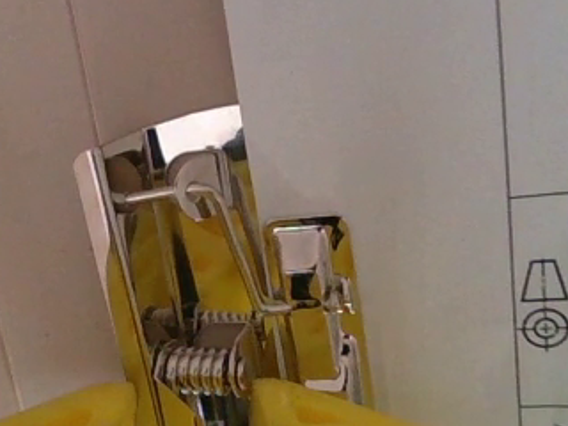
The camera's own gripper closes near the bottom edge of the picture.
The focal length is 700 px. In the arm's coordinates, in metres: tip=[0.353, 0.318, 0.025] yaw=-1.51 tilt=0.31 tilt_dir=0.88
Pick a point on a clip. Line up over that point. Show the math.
Clip: pixel (224, 302)
Going straight down, the gripper lands at: (196, 411)
Error right in the picture ~ 0.003 m
Error up in the picture ~ 0.015 m
Picture right, in the arm's axes = (cos(yaw), sin(yaw)) = (cos(-1.51), sin(-1.51)) = (0.061, -0.998)
Picture up, in the arm's axes = (-sin(yaw), cos(yaw)) = (0.998, 0.061)
Move = error right * picture right + error up * picture up = 0.003 * (0.061, -0.998) + 0.015 * (0.998, 0.061) = (0.015, -0.002) m
Target = tip + move = (0.353, 0.318) + (0.015, -0.002) = (0.368, 0.316) m
Length of the move = sqrt(0.015**2 + (-0.002)**2) = 0.015 m
Lined up already (within 0.02 m)? 0.015 < 0.02, so yes
